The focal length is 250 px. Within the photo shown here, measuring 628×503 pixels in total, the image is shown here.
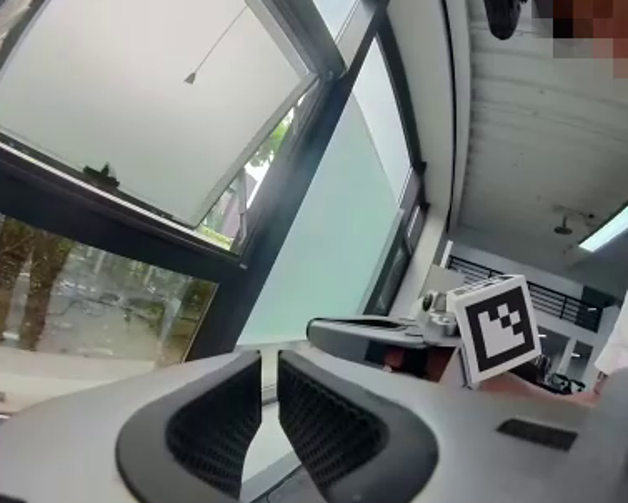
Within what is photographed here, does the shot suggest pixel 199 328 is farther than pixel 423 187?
No

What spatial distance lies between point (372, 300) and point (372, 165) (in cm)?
121.7

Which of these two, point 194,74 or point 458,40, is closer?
point 194,74

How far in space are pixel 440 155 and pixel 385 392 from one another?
101.51 inches

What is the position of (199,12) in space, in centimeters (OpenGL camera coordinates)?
(-29.6, 68.0, -48.2)

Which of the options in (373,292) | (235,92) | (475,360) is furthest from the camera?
(373,292)

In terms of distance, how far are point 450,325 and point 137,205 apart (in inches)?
33.94

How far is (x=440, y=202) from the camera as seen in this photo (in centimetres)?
303.9

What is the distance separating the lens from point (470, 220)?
3580 mm

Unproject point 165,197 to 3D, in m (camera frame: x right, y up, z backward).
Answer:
(-0.516, 0.189, -0.769)

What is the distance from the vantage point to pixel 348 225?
1524mm

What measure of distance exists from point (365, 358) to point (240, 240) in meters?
0.659

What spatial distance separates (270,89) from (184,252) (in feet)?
2.176

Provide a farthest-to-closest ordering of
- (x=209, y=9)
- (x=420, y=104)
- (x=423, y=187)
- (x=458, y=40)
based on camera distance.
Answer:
(x=423, y=187) > (x=420, y=104) > (x=458, y=40) > (x=209, y=9)

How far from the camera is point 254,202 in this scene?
2.741 feet

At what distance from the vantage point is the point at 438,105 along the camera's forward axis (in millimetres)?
1620

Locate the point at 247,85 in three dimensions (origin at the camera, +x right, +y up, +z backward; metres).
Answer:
(-0.211, 0.568, -0.732)

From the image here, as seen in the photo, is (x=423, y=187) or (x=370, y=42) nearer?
(x=370, y=42)

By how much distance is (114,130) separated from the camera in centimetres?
52.7

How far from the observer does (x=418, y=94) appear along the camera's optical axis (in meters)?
1.587

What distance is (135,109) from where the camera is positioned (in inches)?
21.14

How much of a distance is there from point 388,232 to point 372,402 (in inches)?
92.20

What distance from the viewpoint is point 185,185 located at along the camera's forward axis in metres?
0.801
